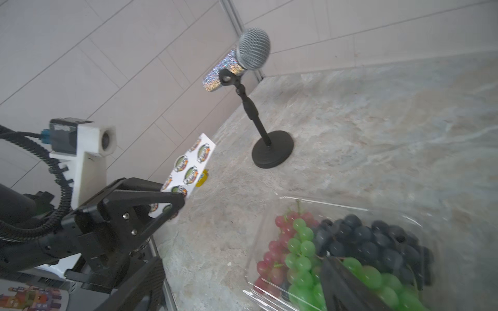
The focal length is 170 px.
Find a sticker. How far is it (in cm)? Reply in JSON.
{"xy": [203, 152], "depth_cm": 20.8}
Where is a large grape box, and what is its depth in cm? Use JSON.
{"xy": [424, 226], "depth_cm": 23.2}
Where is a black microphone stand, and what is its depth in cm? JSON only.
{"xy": [272, 149], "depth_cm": 44.5}
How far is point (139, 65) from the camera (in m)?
0.562
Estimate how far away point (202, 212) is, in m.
0.477
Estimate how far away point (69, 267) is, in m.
0.318
